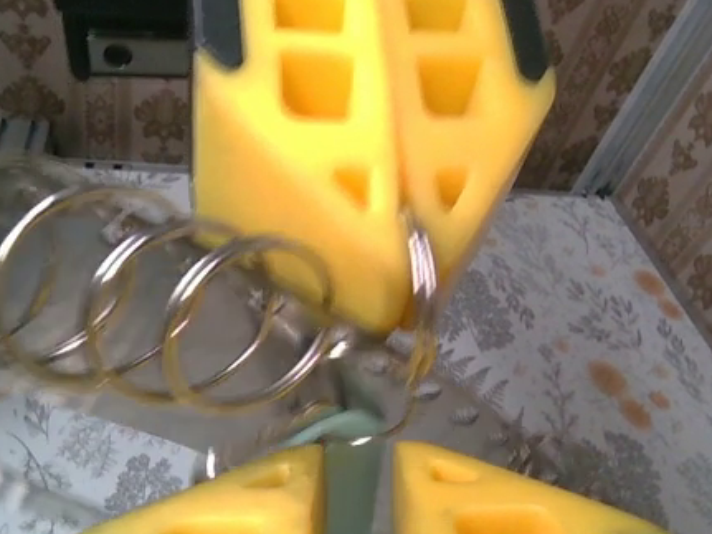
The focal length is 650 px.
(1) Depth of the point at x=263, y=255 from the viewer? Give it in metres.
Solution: 0.087
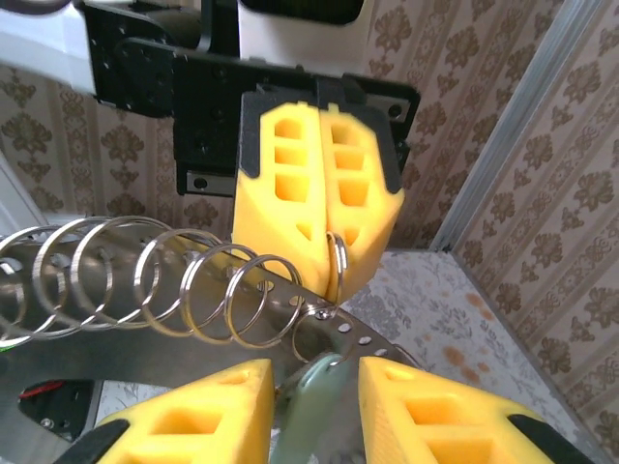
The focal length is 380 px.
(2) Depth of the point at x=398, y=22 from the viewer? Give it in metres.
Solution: 0.626
